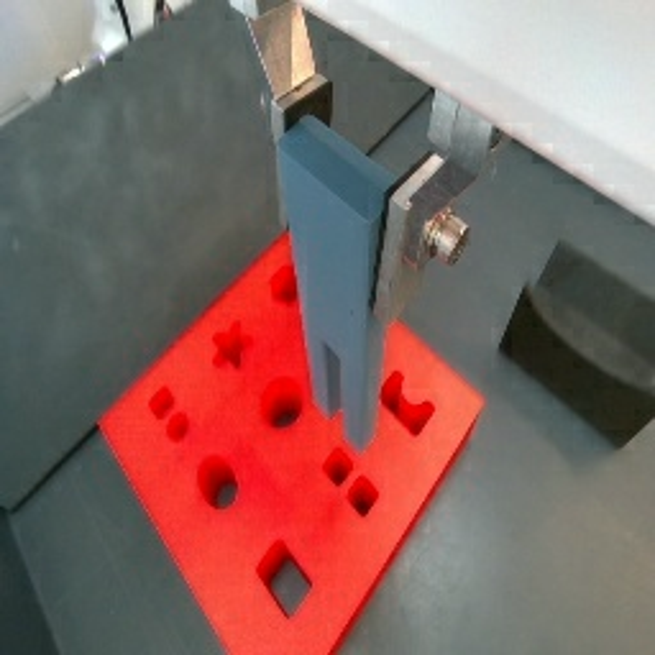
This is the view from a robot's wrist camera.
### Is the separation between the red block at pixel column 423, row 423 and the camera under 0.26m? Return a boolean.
false

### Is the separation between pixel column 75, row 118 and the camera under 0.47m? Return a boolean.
true

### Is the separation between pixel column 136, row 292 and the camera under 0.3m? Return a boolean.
false

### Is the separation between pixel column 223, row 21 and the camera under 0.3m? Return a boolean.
false

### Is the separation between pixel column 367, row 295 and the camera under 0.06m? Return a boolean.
false

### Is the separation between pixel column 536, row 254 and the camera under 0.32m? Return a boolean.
false

